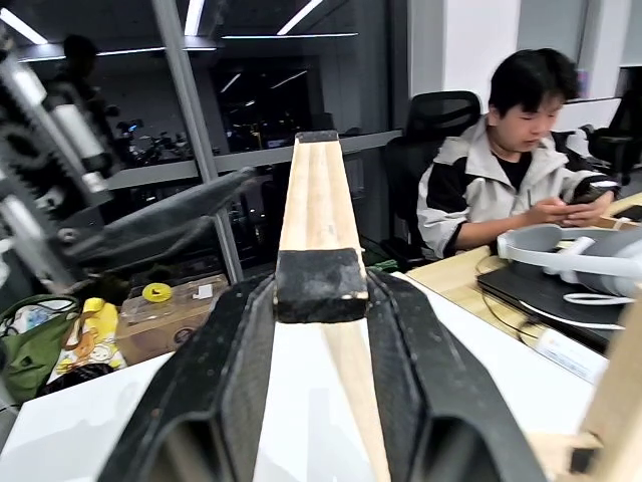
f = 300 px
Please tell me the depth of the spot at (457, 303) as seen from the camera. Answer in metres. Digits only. 0.566
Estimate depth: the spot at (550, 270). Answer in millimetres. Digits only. 567
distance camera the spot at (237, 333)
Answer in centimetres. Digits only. 6.3
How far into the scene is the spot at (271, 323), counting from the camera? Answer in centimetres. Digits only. 8.5
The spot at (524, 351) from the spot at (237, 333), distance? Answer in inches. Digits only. 19.6
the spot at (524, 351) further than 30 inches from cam no
